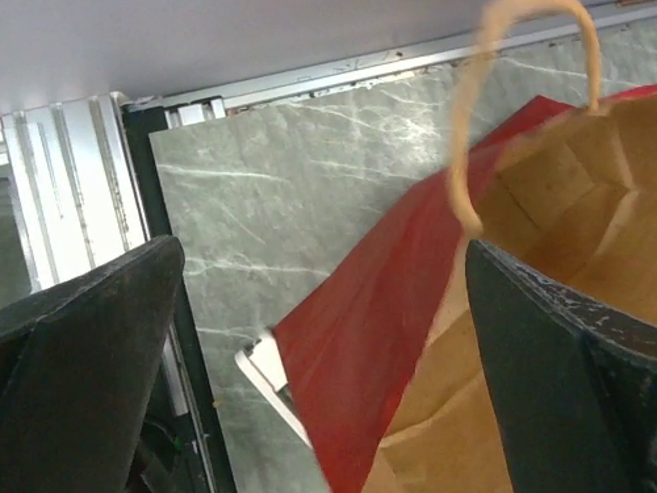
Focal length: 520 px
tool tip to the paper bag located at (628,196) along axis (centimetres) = 20.0
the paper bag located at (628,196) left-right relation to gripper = right
